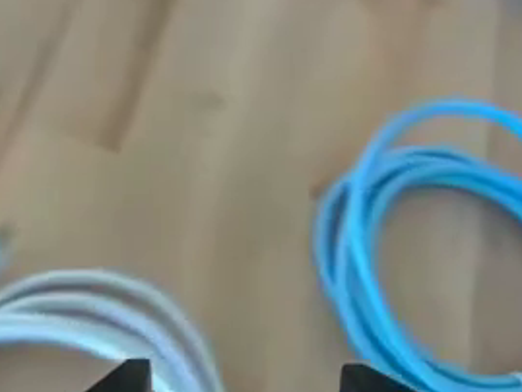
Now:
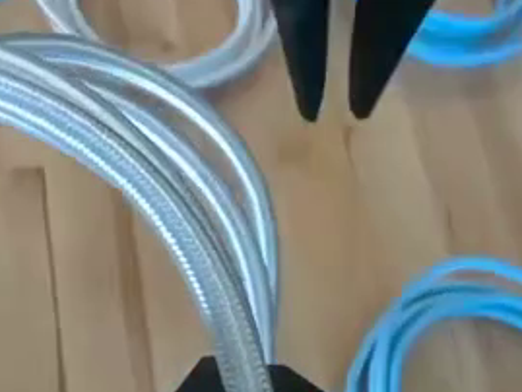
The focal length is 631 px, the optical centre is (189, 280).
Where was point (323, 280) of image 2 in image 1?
[344, 93]
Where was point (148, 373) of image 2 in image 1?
[132, 77]
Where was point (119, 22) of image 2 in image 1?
out of view
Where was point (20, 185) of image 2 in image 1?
out of view
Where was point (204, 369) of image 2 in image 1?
on the gripper
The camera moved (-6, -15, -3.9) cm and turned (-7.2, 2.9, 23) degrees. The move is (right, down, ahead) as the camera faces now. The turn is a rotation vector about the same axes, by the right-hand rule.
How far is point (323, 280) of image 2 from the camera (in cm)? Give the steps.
Same point in image 1: (344, 93)
Lens distortion: small
Corrected for the turn = (344, 93) rotated by (7.2, -2.9, -23) degrees = (214, -36)
Parallax in y = -36 - 280 = -316 px
Pixels from centre = -36 - 280 = -316 px
Depth = (focal length · move down - pixels from centre · move ahead) / parallax = (631 · (-15) - (-316) · (-3.9)) / (-316) = (-9465 - 1232.4) / (-316) = -10697.4 / (-316) = 33.9 cm
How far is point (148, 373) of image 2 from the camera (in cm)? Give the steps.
Same point in image 1: (132, 77)
Lens distortion: small
Corrected for the turn = (132, 77) rotated by (7.2, -2.9, -23) degrees = (1, 33)
Parallax in y = 33 - 373 = -340 px
Pixels from centre = 33 - 280 = -247 px
Depth = (focal length · move down - pixels from centre · move ahead) / parallax = (631 · (-15) - (-247) · (-3.9)) / (-340) = (-9465 - 963.3) / (-340) = -10428.3 / (-340) = 30.7 cm
